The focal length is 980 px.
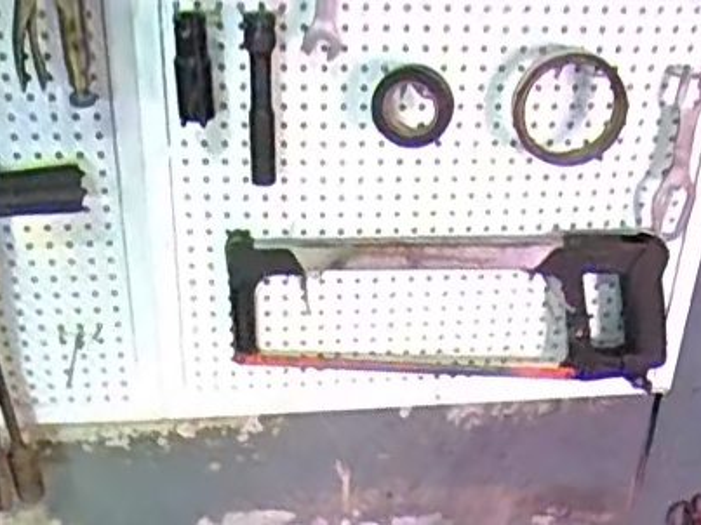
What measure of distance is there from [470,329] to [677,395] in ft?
0.89

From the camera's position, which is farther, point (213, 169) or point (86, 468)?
point (86, 468)

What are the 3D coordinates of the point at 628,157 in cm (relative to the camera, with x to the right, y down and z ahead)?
(24.6, -9.3, 86.0)

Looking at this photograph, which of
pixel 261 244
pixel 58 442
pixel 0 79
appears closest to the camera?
pixel 0 79

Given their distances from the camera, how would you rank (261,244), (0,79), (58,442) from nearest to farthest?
(0,79) < (261,244) < (58,442)

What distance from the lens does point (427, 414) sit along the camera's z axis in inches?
40.52

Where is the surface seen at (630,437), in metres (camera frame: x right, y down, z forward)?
(0.307, 0.192, 1.064)

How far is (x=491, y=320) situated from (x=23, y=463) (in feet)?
1.47

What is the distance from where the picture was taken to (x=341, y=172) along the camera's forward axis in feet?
2.71

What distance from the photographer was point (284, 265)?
0.86m

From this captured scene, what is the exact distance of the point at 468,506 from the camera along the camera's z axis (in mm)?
1105

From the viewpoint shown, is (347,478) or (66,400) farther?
(347,478)

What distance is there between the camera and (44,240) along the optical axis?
2.737 ft

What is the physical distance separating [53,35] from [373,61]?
23.9 centimetres

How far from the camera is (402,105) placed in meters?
0.80

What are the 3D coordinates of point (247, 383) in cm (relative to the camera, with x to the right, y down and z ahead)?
(-9.7, 11.4, 93.5)

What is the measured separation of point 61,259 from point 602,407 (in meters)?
0.57

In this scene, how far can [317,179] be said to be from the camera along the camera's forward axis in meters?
0.83

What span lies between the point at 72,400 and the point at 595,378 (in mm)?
492

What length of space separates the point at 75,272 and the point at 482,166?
0.36 m

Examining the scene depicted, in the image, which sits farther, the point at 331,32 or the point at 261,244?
the point at 261,244

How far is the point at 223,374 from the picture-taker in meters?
0.92

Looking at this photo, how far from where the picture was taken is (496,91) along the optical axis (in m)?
0.80
